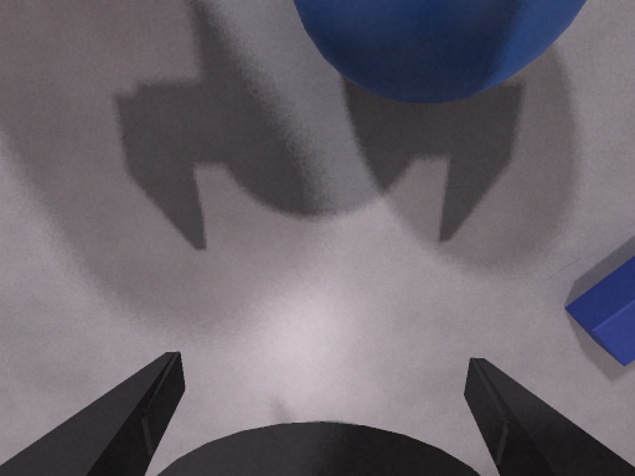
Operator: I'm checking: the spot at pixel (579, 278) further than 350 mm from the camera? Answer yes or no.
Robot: No.
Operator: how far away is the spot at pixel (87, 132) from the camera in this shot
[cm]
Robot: Around 12.8 cm.
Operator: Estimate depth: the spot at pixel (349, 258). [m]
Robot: Around 0.146 m.
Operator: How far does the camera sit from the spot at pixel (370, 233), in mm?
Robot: Around 143 mm.
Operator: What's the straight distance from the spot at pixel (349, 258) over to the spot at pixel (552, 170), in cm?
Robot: Around 7.8 cm.
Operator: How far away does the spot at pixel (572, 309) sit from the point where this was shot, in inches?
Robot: Around 6.0 in.
